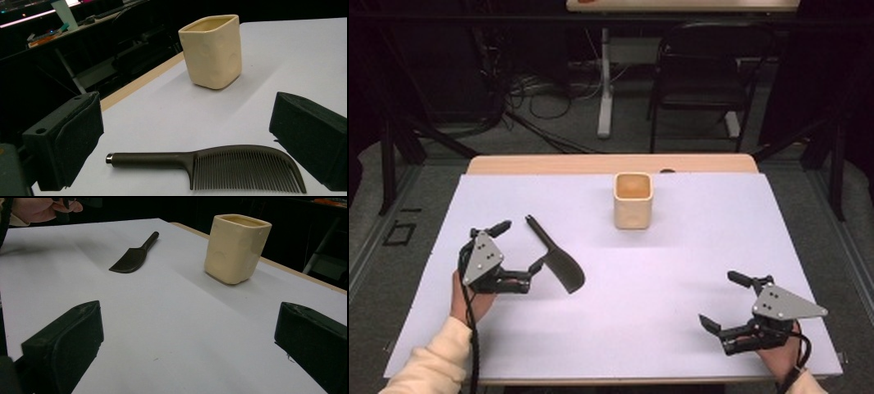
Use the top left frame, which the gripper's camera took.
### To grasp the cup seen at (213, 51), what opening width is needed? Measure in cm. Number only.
10.0

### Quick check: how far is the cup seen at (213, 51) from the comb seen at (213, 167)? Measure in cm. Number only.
17.1

